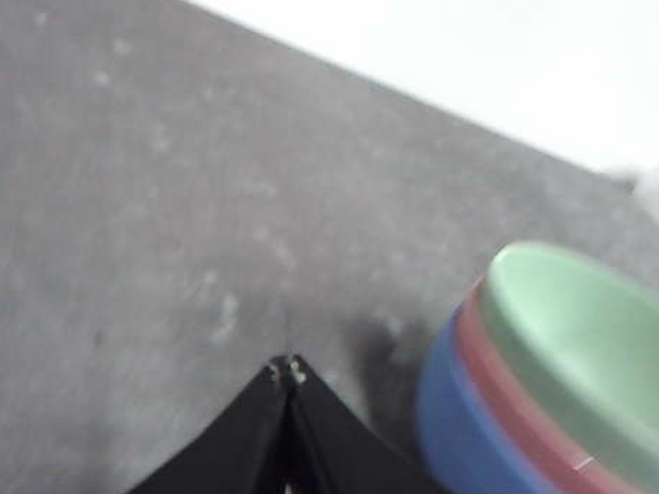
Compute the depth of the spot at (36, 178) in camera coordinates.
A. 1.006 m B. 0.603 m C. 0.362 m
C. 0.362 m
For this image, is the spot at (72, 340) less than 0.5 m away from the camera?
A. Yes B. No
A. Yes
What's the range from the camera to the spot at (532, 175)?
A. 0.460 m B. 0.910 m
B. 0.910 m
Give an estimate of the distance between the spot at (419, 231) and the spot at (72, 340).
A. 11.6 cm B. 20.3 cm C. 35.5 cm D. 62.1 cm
C. 35.5 cm
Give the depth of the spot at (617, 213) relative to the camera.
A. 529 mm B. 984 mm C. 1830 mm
B. 984 mm
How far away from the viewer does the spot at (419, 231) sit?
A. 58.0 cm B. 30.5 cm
A. 58.0 cm
